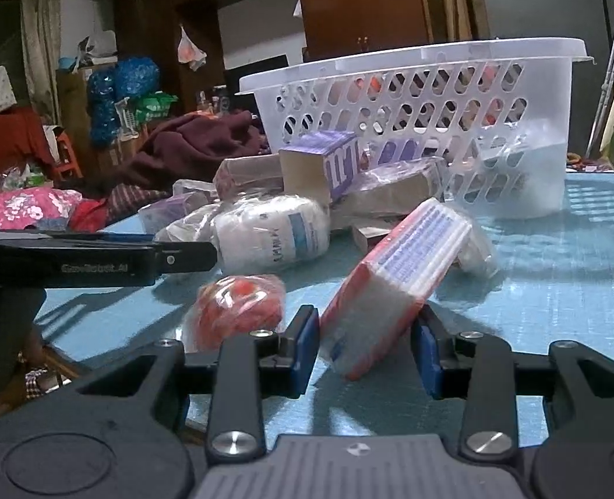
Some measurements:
The depth at the point at (355,101) is 306 mm.
Seen from the camera, the point at (561,61) lies at a depth of 229 mm.
From the lens, the point at (133,139) is about 3071 mm away.
